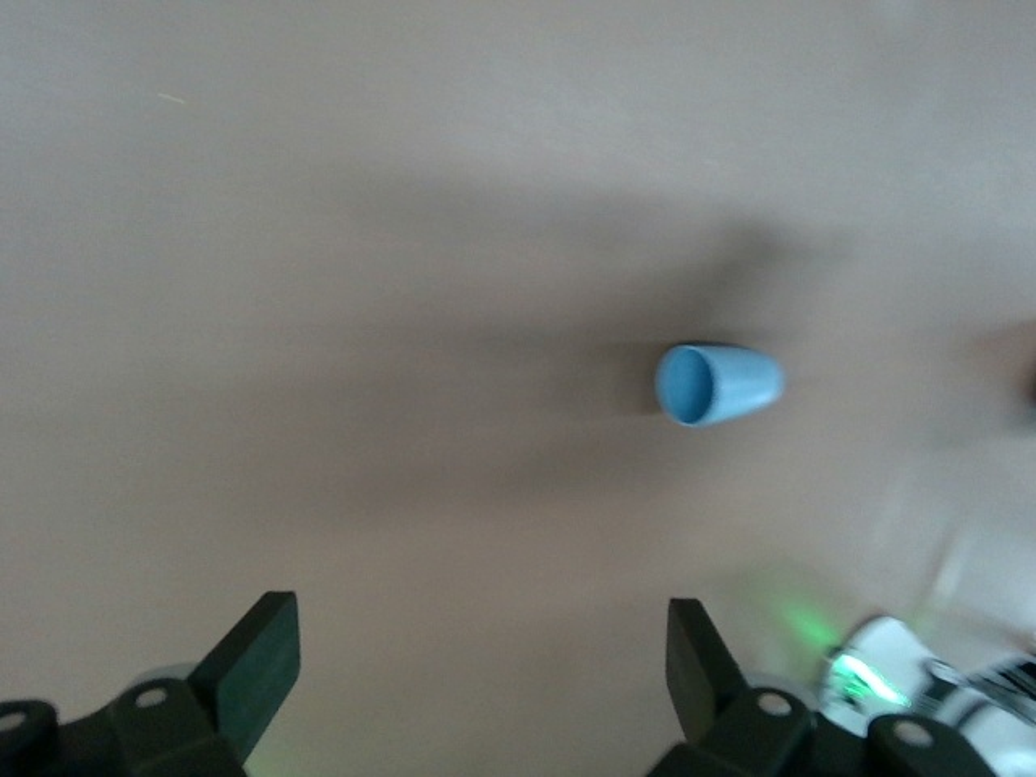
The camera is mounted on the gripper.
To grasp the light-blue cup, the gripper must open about 3in.
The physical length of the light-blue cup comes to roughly 5in.
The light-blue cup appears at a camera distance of 25in.
